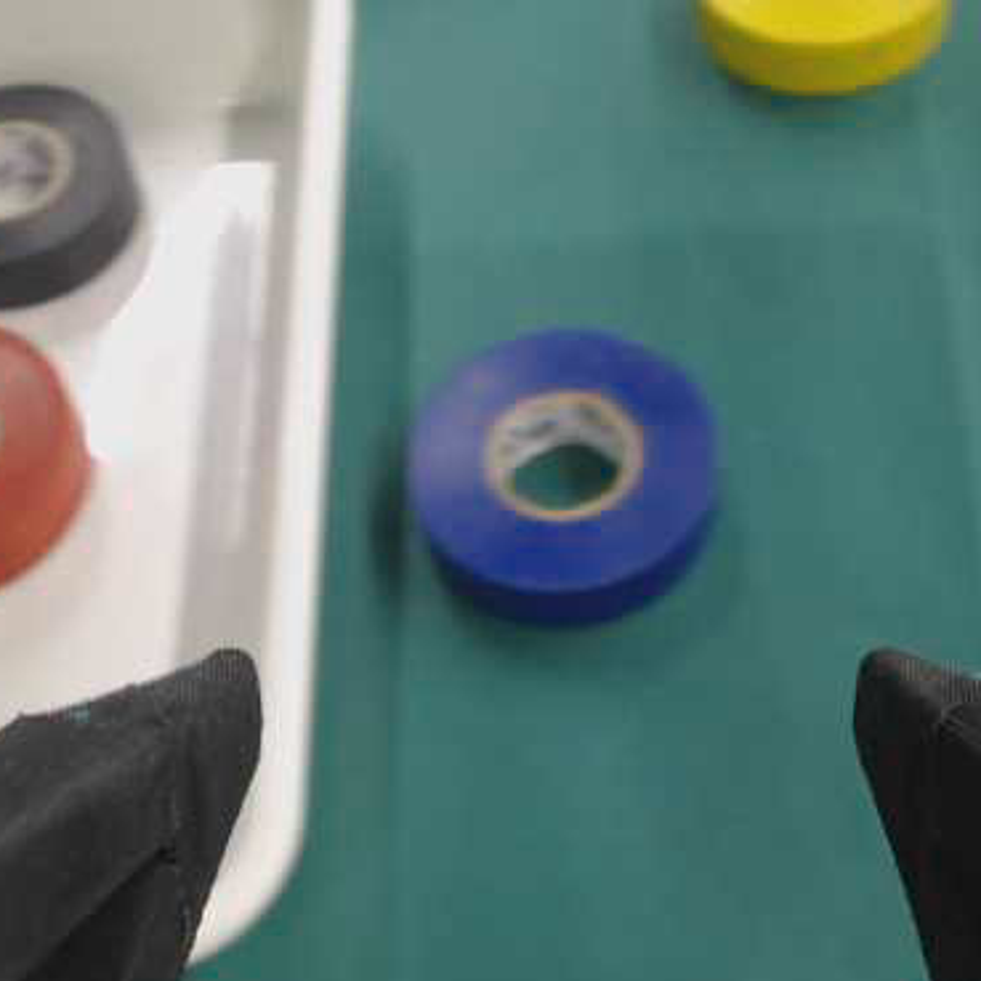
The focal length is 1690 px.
### The blue tape roll near (586, 564) width (cm)? Number only.
7.3

### which one is more distant the black tape roll near (11, 192) or the blue tape roll near (586, 564)
black tape roll

